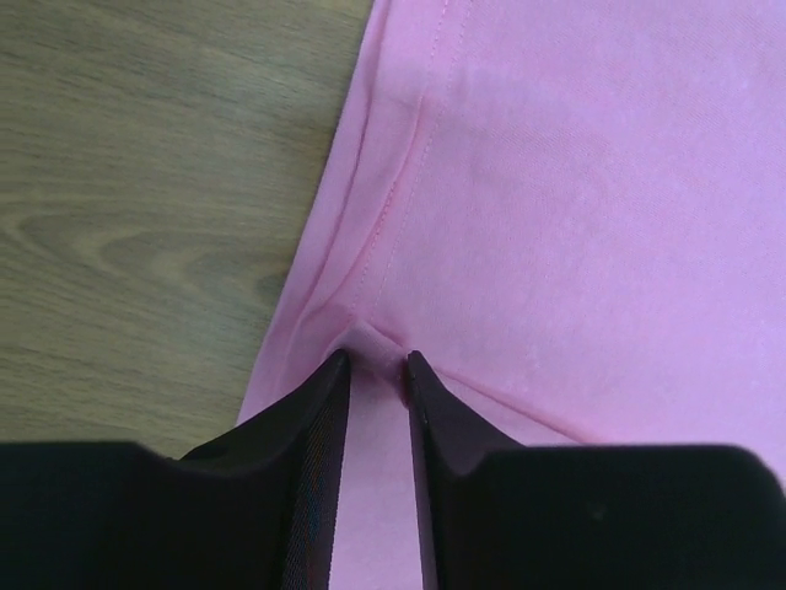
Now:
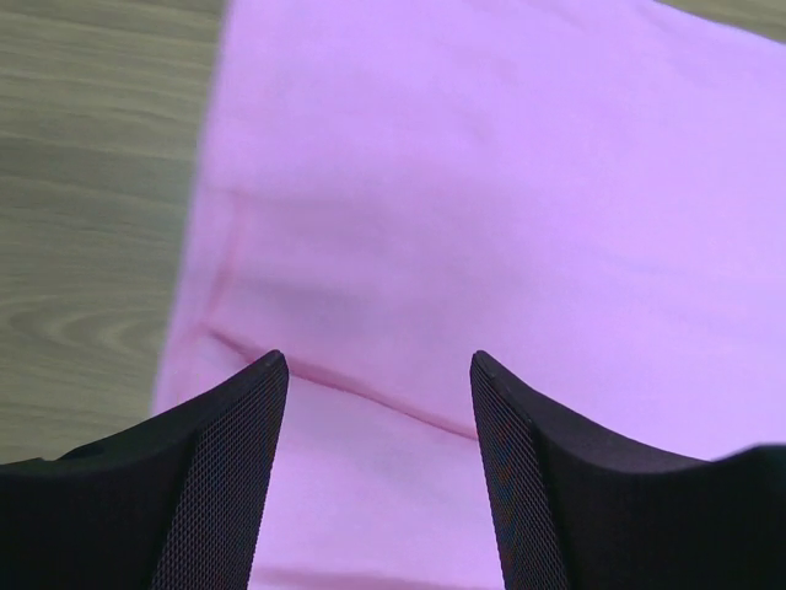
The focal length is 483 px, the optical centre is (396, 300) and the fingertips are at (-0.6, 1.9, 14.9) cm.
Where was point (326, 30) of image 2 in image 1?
out of view
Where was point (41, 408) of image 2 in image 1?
[63, 360]
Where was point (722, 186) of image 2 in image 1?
out of view
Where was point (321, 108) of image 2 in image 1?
out of view
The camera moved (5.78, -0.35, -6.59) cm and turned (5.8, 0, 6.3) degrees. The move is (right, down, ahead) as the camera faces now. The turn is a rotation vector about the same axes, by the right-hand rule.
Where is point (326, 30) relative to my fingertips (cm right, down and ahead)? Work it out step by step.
Match in image 1: out of view, so can't triangulate
Depth by eye ≈ 20.1 cm
Right of the camera ≈ -3.0 cm
Down from the camera ≈ -11.4 cm
Offset = (right, down, depth) - fingertips = (-3.0, -11.4, 20.1) - (-0.6, 1.9, 14.9) = (-2.4, -13.3, 5.2) cm
Between the fingers? no
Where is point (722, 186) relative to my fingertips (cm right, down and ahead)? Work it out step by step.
Match in image 1: out of view, so can't triangulate
Depth by eye ≈ 23.2 cm
Right of the camera ≈ 15.9 cm
Down from the camera ≈ -5.6 cm
Offset = (right, down, depth) - fingertips = (15.9, -5.6, 23.2) - (-0.6, 1.9, 14.9) = (16.5, -7.5, 8.3) cm
Between the fingers? no
